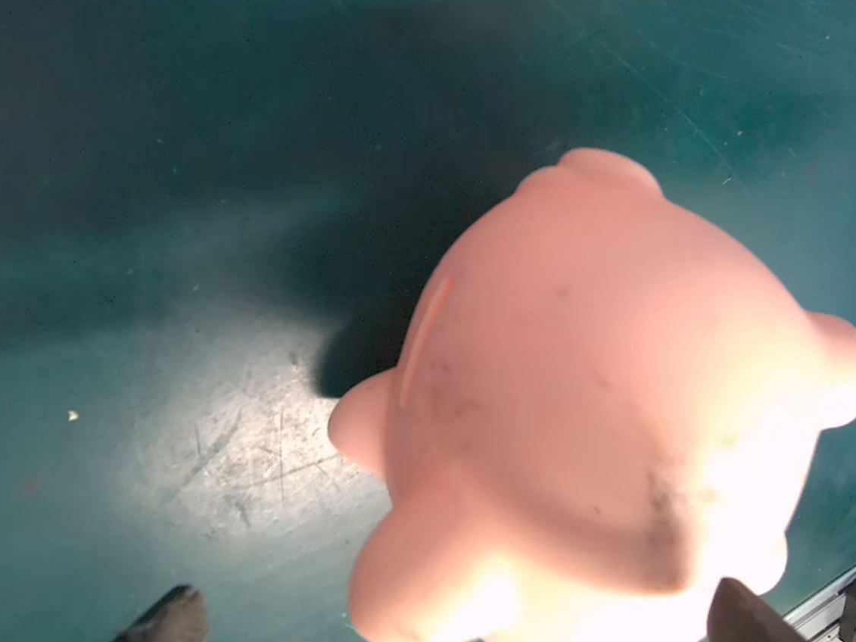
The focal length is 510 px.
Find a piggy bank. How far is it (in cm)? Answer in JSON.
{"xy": [609, 396], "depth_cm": 9.2}
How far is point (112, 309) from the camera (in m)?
0.133
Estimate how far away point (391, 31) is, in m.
0.142
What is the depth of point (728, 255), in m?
0.103
